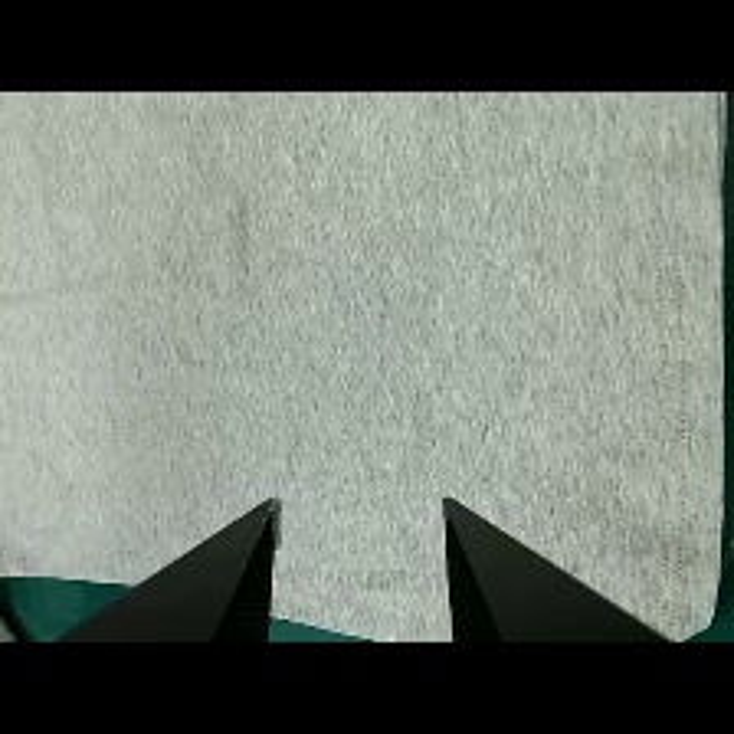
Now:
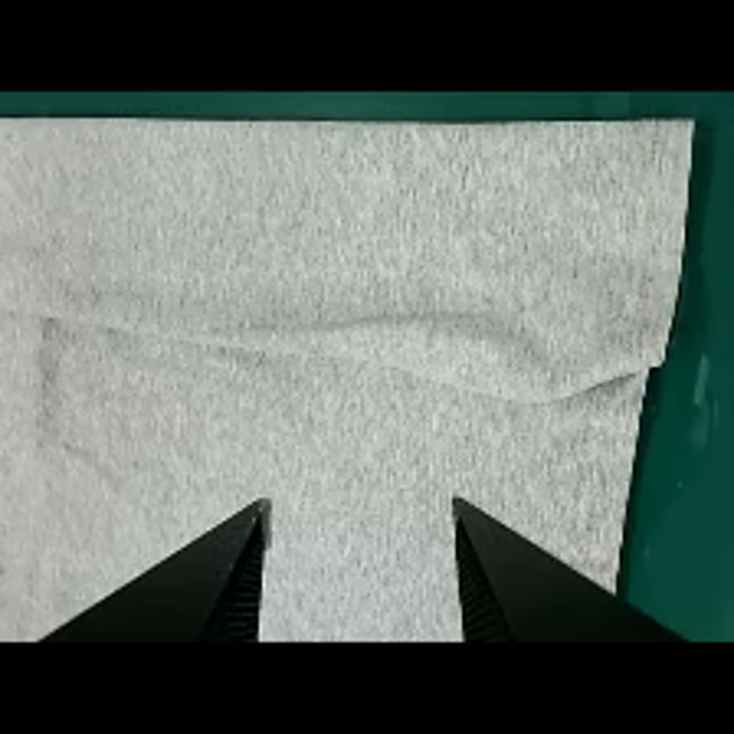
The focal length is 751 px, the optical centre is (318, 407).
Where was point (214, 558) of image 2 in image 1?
on the gripper
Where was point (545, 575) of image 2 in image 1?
on the gripper
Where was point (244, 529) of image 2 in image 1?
on the gripper
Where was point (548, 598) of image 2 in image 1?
on the gripper
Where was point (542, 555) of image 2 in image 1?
on the gripper
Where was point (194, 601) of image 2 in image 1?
on the gripper
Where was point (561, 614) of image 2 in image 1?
on the gripper
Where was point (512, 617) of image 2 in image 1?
on the gripper
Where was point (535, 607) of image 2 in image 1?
on the gripper
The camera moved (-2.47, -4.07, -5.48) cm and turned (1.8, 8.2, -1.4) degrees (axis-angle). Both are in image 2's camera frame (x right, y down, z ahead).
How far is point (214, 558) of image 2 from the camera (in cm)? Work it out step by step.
In image 1: it moves with the camera, so can't triangulate
Estimated depth ≈ 13.2 cm
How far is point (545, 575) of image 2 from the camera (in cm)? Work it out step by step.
In image 1: it moves with the camera, so can't triangulate
Estimated depth ≈ 12.9 cm
